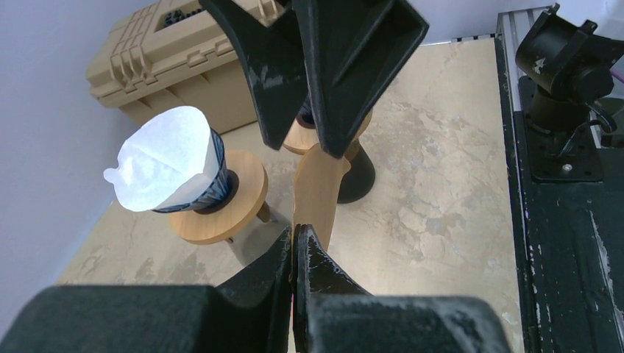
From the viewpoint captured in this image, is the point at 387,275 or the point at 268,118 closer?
the point at 268,118

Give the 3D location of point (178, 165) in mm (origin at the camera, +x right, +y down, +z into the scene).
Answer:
(-118, -11, 269)

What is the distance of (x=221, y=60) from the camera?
0.501 m

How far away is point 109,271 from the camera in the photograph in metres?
0.522

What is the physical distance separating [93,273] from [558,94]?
28.28 inches

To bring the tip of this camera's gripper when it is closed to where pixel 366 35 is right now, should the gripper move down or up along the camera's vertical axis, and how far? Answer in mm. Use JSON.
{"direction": "up", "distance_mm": 92}

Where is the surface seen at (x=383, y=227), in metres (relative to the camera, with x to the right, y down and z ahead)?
(0.089, 0.064, 0.420)

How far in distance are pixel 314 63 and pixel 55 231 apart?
2.124 ft

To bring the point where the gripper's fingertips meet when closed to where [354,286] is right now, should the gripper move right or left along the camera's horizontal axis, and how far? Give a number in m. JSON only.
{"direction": "right", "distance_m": 0.017}

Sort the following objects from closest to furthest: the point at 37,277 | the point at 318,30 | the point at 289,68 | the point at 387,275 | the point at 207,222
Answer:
the point at 318,30 < the point at 289,68 < the point at 207,222 < the point at 387,275 < the point at 37,277

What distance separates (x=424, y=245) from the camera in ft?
1.280

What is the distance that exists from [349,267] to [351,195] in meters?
0.102

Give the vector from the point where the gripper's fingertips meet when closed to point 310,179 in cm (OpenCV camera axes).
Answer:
(0.5, -2.4, 0.7)

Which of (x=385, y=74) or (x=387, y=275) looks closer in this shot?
(x=385, y=74)

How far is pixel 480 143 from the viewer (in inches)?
17.89

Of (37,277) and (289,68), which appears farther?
(37,277)

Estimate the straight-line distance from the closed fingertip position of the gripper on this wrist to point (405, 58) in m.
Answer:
0.101

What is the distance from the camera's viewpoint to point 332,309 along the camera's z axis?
32 millimetres

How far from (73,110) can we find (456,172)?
0.674 meters

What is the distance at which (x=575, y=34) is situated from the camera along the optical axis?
309 mm

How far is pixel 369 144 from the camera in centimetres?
51.8

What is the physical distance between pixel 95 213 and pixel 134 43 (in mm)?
345

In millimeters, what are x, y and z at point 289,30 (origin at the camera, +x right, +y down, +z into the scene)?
(-20, -111, 234)

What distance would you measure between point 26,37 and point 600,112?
81.9 centimetres

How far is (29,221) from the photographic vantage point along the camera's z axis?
0.530m

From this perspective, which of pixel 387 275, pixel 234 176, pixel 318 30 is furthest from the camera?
pixel 387 275

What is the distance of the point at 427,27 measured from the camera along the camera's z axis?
157 mm
